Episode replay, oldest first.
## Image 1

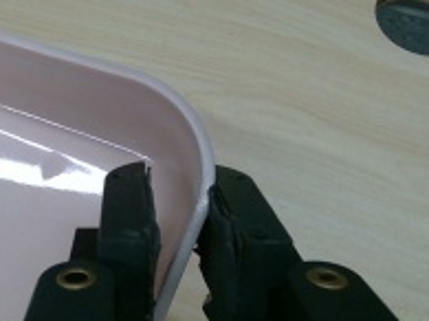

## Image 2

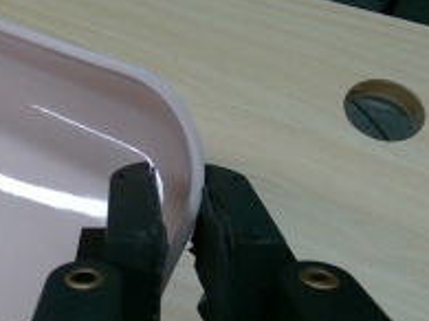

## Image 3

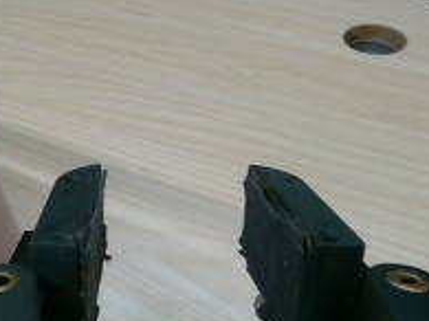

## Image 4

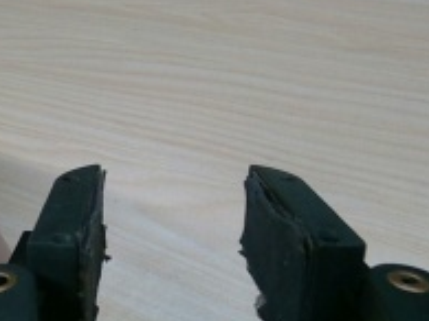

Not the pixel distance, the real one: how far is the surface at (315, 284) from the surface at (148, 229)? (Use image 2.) 27mm.
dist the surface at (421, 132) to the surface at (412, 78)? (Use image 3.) 63mm.
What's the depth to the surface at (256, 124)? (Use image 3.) 357mm.
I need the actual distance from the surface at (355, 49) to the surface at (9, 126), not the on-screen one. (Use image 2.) 272mm.
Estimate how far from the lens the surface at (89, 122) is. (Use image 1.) 156mm.
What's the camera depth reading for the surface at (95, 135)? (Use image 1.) 159mm.
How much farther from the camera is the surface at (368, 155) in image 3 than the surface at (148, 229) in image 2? 254mm.
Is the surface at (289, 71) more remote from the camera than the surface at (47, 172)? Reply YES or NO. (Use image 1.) YES.
